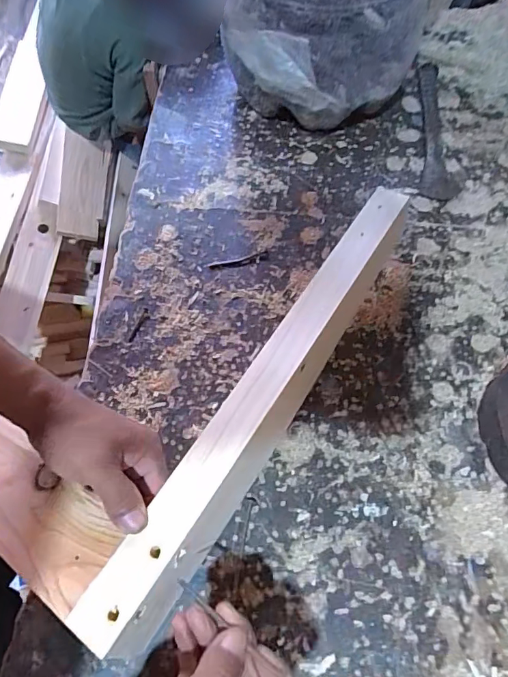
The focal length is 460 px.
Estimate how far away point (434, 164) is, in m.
0.57
